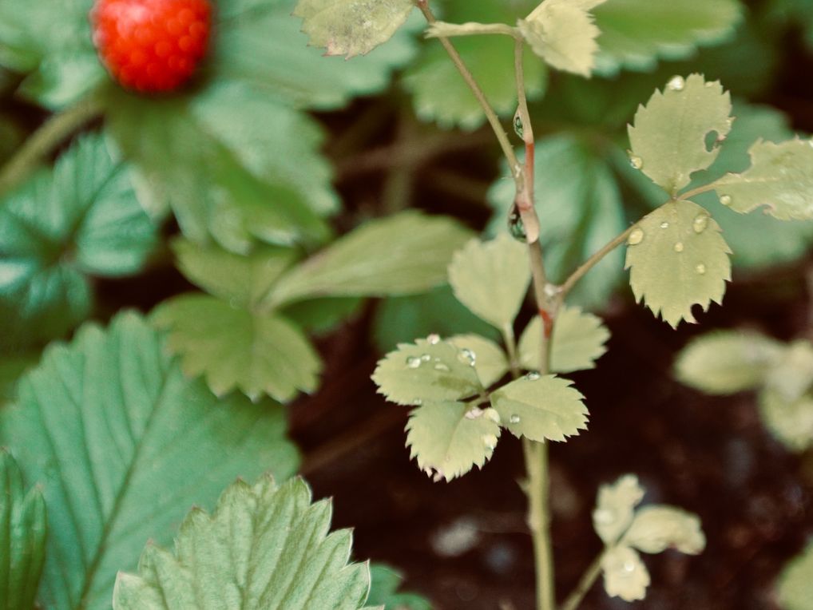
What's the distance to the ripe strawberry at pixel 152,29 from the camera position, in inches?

6.4

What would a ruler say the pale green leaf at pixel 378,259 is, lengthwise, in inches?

1.0

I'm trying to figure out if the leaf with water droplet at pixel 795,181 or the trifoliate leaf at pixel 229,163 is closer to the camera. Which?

leaf with water droplet

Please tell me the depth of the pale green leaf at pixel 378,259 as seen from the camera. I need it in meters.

0.155

